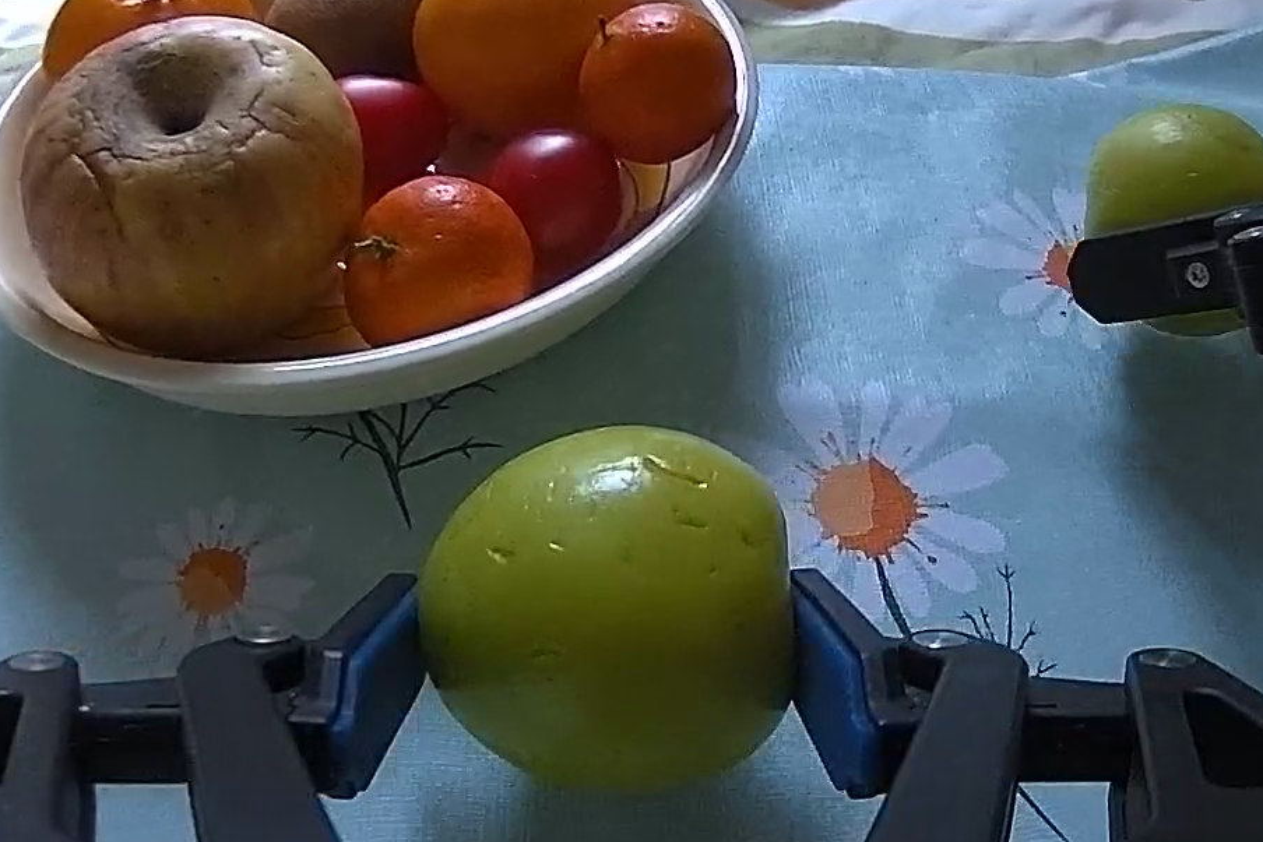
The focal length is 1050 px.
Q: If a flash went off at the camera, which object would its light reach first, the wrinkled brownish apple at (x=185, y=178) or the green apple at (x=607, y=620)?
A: The green apple
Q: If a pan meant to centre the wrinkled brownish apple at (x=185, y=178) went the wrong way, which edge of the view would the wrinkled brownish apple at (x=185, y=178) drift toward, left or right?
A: Left
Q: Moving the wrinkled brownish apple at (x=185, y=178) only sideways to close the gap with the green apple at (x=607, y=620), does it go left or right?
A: Right
